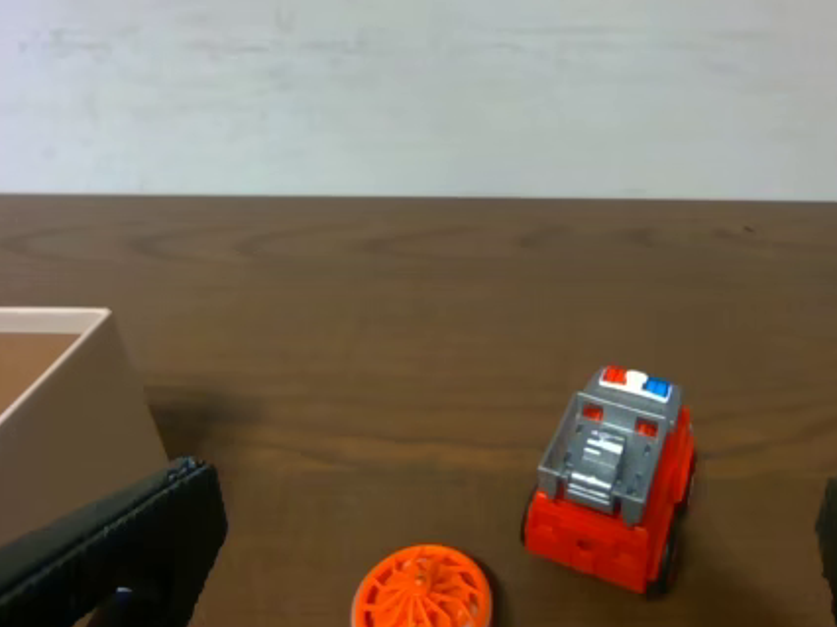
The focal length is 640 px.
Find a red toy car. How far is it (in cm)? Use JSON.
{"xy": [606, 506], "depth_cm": 22.8}
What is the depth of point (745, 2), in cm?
51.1
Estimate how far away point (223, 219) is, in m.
0.571
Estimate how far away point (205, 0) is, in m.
0.526
